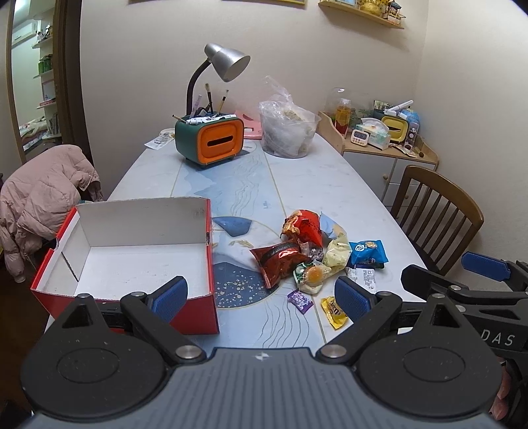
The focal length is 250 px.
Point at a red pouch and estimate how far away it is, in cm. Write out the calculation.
Location: (301, 225)
Endpoints: (284, 220), (320, 230)
Size in pixels = √((320 - 284)² + (230 - 220)²) = 37 px
True size ≈ 7.5 cm
Distance from the camera = focal length · true size / size in pixels = 250 · 7.5 / 37 = 50.7 cm
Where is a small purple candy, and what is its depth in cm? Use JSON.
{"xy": [296, 297], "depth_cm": 39.5}
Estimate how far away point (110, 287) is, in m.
0.373
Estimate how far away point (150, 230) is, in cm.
45.0
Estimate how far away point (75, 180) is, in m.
0.858
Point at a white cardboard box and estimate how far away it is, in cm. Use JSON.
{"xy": [114, 249], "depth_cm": 44.6}
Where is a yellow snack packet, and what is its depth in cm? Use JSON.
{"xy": [336, 317], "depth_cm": 36.9}
